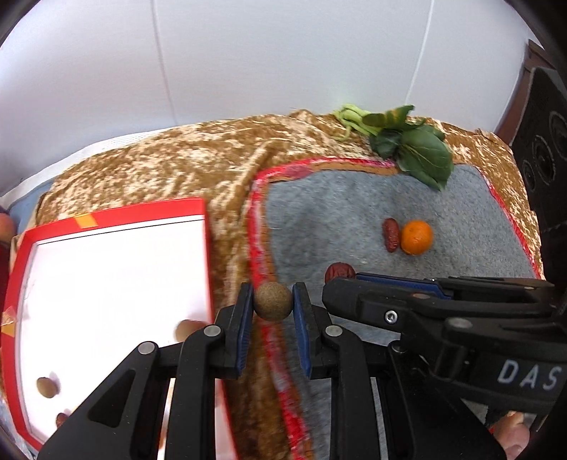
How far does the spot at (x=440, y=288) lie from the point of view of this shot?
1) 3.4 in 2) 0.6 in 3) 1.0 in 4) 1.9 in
1
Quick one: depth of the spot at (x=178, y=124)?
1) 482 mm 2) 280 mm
2
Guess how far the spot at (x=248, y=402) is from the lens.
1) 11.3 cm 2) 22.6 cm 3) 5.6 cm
1
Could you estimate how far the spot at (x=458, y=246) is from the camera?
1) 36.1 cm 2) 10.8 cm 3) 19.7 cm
3
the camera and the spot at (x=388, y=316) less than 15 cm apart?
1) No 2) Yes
2
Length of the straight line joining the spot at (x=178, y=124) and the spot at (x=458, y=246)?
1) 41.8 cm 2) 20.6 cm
1
